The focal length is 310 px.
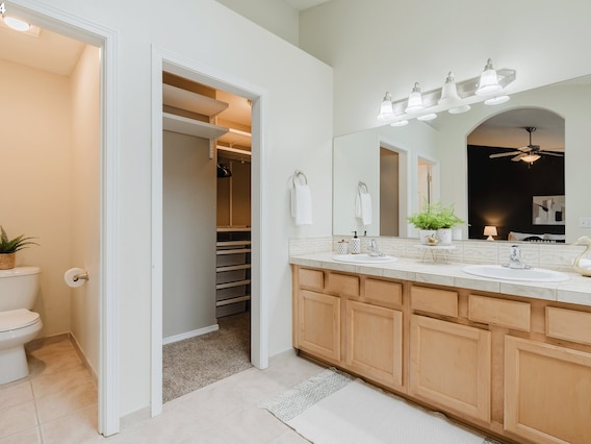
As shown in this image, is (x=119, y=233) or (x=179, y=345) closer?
(x=119, y=233)

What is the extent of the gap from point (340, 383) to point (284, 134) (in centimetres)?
193

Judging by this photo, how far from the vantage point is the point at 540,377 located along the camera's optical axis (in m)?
1.46

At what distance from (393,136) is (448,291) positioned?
142 cm

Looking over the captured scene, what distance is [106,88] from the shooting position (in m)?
1.64

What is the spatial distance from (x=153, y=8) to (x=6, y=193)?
2.15 meters

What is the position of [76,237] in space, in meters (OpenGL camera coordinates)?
(-1.94, -0.13, -2.73)

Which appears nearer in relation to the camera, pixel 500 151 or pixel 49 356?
pixel 500 151

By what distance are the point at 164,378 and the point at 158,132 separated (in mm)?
1691

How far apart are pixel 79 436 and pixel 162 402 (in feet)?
1.42

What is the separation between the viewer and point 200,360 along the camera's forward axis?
2523mm

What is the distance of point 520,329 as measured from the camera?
1.50 metres

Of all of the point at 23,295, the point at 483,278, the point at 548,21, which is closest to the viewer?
the point at 483,278

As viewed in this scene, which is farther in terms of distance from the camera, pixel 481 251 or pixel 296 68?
pixel 296 68

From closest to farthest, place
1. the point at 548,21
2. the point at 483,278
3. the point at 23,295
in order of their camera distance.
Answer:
the point at 483,278
the point at 548,21
the point at 23,295

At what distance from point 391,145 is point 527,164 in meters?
0.96

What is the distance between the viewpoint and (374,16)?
277 cm

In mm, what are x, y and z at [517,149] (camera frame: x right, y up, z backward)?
(1468, 478, -2085)

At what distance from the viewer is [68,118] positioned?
300 centimetres

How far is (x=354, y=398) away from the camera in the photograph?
6.60 feet

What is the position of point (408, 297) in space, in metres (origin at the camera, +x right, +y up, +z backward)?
(0.69, -0.46, -1.92)

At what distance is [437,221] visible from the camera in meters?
2.29

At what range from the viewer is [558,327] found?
140 centimetres
